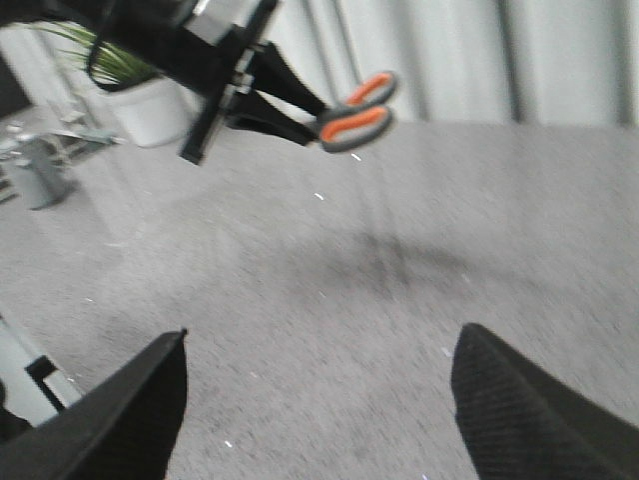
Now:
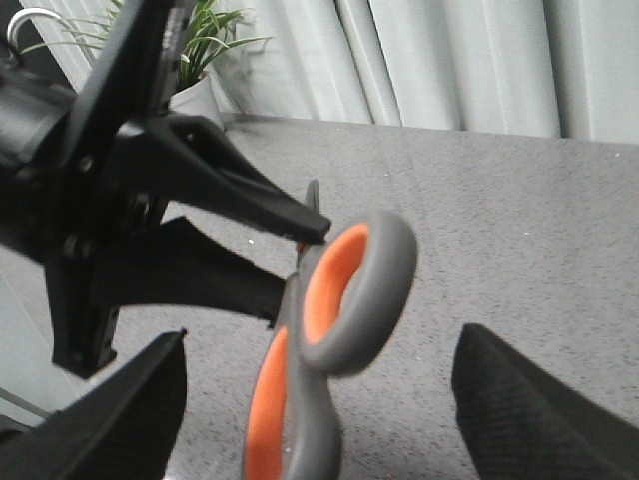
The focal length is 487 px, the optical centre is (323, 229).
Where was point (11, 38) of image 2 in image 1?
moved
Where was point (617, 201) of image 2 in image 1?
[567, 165]
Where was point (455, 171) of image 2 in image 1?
[420, 149]
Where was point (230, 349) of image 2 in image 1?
[204, 302]
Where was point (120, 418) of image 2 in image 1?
on the gripper
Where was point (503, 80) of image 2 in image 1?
[463, 68]
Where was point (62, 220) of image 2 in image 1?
moved
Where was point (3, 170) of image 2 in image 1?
moved
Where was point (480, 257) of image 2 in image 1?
[447, 214]
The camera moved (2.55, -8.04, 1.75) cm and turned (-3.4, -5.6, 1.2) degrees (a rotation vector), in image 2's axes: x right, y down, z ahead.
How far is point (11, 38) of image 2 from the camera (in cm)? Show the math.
In image 1: it moved, so can't triangulate
Depth ≈ 20.0 cm
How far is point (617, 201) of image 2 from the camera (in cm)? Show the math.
In image 1: (567, 165)
Lens distortion: small
Corrected for the turn = (567, 165) rotated by (3.4, 5.6, -1.2) degrees = (631, 125)
Parallax in y = 125 - 201 = -76 px
Pixels from centre = 125 - 229 = -104 px
Depth = (focal length * move down - pixels from centre * move ahead) / parallax = (487 * (-8.04) - (-104) * 1.75) / (-76) = (-3915.48 - (-182)) / (-76) = -3733.48 / (-76) = 49.1 cm
